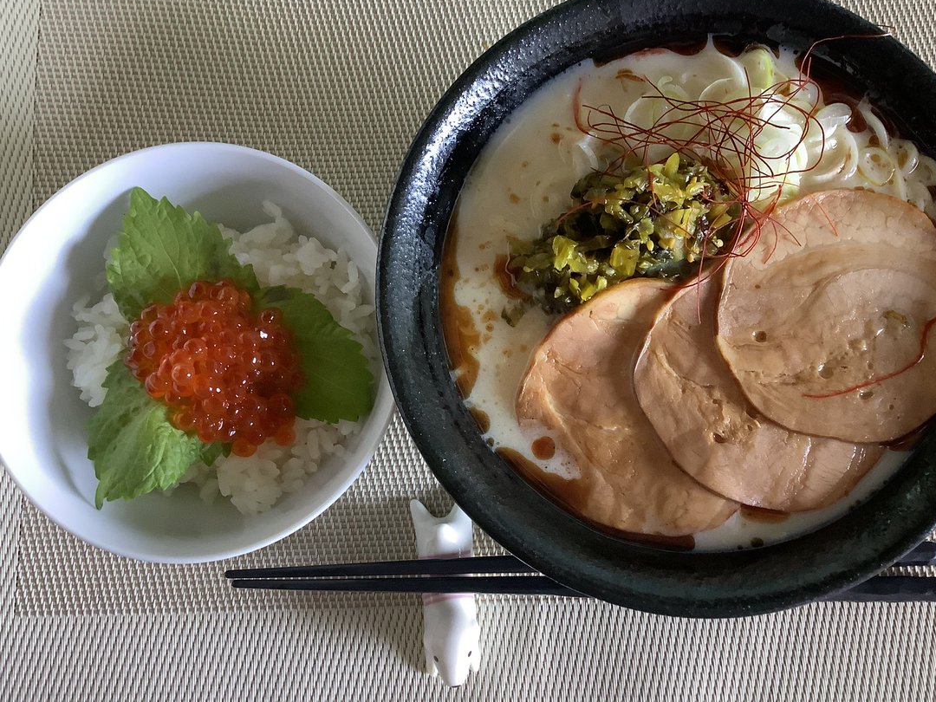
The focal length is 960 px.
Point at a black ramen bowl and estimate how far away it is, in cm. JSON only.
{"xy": [529, 506], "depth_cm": 28.7}
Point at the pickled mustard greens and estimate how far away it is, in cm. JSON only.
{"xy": [624, 232], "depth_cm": 28.0}
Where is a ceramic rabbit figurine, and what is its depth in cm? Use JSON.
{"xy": [447, 607], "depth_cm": 31.8}
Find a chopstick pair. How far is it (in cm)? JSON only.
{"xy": [541, 583], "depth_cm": 30.4}
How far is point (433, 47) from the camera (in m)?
0.340
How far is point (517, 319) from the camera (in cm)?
30.0
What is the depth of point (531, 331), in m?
0.299
